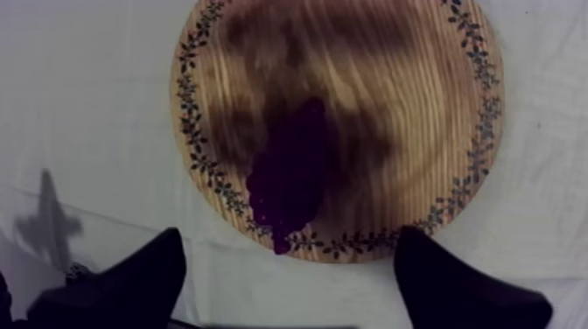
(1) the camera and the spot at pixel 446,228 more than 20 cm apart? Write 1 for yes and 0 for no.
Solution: 1
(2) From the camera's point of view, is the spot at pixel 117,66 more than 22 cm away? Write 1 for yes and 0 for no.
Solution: 1
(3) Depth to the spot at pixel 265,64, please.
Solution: 29.5 cm
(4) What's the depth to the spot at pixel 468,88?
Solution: 25.9 cm
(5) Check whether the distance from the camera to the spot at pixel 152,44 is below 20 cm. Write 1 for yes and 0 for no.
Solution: 0
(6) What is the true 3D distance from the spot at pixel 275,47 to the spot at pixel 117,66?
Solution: 18.6 cm
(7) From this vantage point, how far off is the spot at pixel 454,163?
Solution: 27.6 cm
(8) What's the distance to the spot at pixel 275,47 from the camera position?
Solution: 29.0 cm
